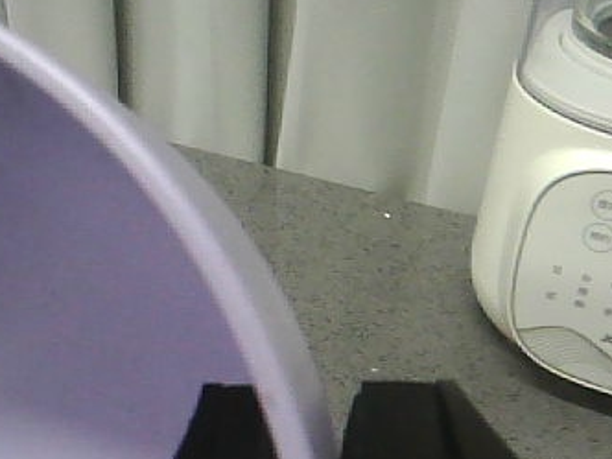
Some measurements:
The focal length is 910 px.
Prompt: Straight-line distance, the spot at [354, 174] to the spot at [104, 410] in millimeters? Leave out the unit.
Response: 568

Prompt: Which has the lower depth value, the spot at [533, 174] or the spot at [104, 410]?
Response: spot at [104, 410]

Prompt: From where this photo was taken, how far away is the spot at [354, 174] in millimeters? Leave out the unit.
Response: 710

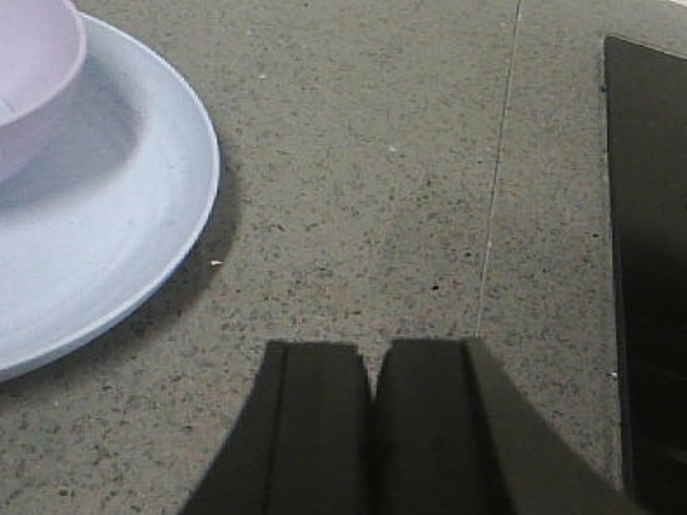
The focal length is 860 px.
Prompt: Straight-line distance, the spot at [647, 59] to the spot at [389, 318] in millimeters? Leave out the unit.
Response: 311

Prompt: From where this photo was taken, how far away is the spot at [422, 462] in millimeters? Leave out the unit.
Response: 89

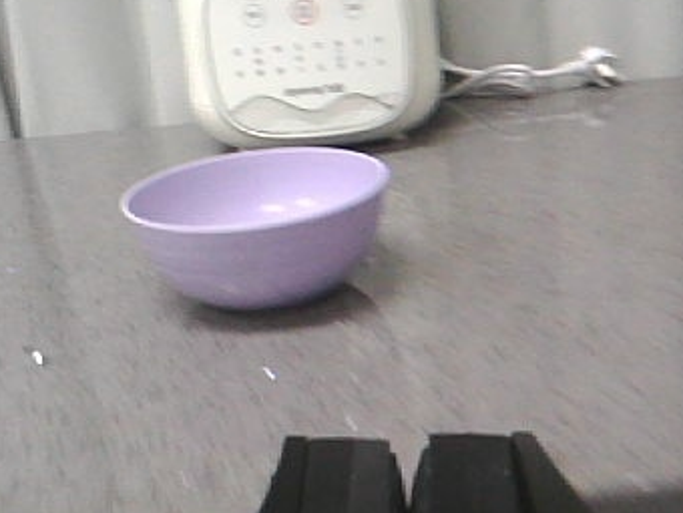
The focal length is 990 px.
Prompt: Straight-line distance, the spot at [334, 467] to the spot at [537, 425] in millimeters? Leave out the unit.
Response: 277

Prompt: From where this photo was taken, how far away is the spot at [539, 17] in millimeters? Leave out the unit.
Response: 918

